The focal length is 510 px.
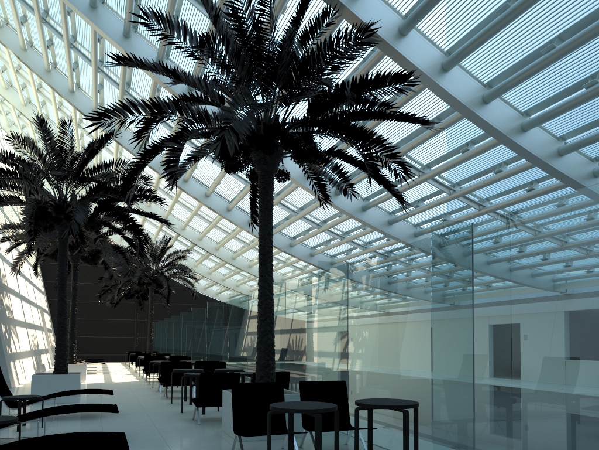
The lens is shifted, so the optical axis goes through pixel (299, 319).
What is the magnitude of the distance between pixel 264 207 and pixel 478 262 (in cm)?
389

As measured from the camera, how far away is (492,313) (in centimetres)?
498

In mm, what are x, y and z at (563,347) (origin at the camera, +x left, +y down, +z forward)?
(-2180, 224, 4219)

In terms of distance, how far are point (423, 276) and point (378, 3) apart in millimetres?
5153

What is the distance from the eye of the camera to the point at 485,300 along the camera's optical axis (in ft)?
16.7

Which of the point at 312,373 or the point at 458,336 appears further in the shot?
the point at 312,373

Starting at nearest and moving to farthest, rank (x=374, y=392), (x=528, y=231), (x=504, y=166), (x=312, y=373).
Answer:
(x=528, y=231), (x=374, y=392), (x=312, y=373), (x=504, y=166)

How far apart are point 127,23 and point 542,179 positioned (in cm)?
1033

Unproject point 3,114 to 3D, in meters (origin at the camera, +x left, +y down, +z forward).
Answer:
(15.32, -10.63, 26.43)

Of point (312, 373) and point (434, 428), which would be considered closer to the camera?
point (434, 428)

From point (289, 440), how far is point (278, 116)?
192 inches

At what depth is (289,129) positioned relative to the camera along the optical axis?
8022 millimetres

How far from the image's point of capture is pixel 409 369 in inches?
248

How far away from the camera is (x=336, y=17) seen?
8257mm

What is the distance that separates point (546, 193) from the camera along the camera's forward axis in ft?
36.4

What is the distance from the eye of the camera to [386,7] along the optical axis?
8.36m

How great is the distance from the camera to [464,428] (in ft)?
16.9

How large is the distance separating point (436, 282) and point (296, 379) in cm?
523

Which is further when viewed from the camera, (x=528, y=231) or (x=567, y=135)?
(x=567, y=135)

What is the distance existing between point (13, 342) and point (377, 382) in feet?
48.2

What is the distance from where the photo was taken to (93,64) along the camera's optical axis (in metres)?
15.0

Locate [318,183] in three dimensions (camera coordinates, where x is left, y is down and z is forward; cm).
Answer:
(-37, -267, 995)

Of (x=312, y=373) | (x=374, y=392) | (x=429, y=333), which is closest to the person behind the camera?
(x=429, y=333)
